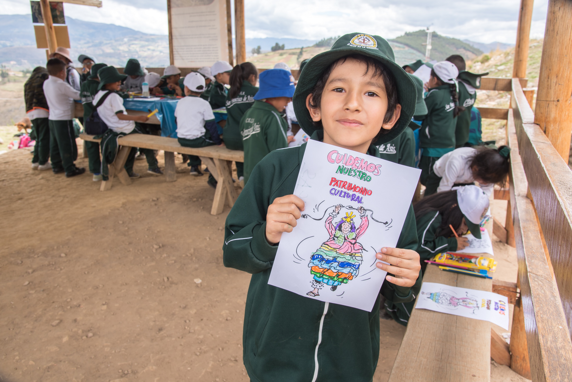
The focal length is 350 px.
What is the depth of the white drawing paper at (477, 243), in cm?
248.6
